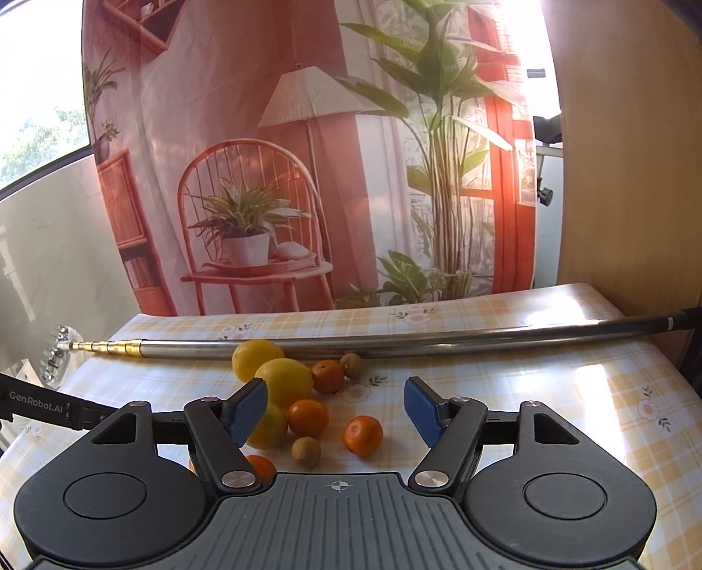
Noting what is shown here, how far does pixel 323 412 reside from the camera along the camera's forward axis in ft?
0.962

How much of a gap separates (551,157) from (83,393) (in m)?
1.175

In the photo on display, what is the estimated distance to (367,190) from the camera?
2.293ft

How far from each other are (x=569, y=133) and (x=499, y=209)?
258 millimetres

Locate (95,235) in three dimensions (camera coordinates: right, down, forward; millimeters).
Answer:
(-966, -287, 1042)

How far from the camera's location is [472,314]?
1.459ft

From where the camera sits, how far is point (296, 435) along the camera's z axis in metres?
0.302

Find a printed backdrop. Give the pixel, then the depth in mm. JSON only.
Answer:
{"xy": [307, 176], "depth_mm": 707}

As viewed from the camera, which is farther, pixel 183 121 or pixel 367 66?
pixel 183 121

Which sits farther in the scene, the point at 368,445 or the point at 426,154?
the point at 426,154

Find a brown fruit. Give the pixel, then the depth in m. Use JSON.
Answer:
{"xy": [306, 450], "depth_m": 0.259}

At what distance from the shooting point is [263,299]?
0.896 meters

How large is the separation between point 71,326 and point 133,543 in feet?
4.975

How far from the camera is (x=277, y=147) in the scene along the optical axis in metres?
0.683

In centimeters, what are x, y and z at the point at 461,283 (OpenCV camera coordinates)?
(29.6, -5.5, 73.6)

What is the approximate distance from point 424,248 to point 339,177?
249 millimetres

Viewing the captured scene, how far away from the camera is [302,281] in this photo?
0.843 metres

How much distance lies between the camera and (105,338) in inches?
46.35

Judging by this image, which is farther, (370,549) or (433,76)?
(433,76)
